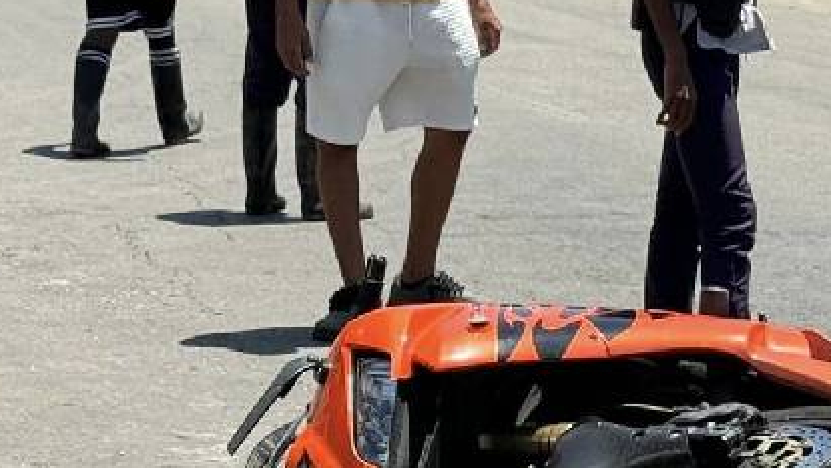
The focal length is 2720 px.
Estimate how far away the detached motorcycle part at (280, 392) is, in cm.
483.6
